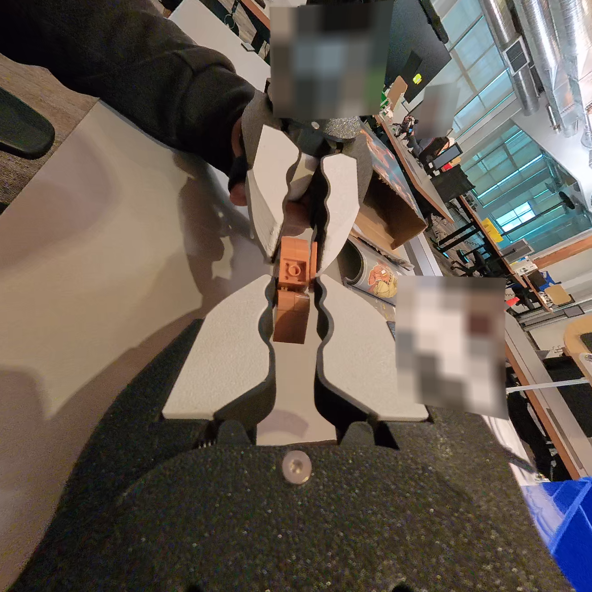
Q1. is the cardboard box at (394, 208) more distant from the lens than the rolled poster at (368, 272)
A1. Yes.

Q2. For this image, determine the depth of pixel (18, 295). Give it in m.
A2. 0.132 m.

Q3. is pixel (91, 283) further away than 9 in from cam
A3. No.

